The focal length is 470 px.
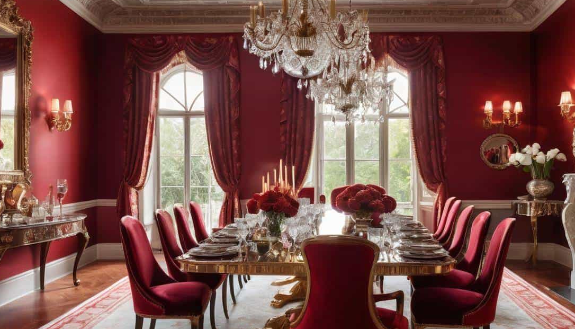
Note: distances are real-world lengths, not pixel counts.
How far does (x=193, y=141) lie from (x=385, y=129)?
2.88m

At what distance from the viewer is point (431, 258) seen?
270 centimetres

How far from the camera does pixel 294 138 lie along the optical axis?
660cm

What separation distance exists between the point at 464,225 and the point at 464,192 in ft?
9.62

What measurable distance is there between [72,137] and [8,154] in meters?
1.45

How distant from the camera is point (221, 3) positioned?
6.45 metres

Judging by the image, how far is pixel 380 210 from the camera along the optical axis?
3469 millimetres

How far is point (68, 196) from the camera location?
6.01 m

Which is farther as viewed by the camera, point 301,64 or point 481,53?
point 481,53

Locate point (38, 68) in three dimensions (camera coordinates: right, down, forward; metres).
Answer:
(-2.78, -1.08, 5.32)

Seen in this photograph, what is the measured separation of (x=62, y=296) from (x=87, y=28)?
365 cm

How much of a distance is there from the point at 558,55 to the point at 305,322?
5294mm

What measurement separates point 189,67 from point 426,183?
3845 mm

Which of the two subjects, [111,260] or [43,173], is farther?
[111,260]

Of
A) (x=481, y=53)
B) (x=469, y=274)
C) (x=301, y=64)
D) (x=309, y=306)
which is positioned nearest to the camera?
(x=309, y=306)

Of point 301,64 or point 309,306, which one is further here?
point 301,64

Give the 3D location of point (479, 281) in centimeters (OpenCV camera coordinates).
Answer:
(125, 76, 300)

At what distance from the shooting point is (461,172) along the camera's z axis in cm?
655

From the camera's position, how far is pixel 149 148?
6.76m

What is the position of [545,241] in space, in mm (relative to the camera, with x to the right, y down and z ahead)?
(3576, 1071, 6324)

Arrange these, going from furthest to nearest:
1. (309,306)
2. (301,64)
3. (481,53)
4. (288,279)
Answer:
(481,53), (288,279), (301,64), (309,306)

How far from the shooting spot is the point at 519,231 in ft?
21.2

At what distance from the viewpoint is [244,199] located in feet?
21.9
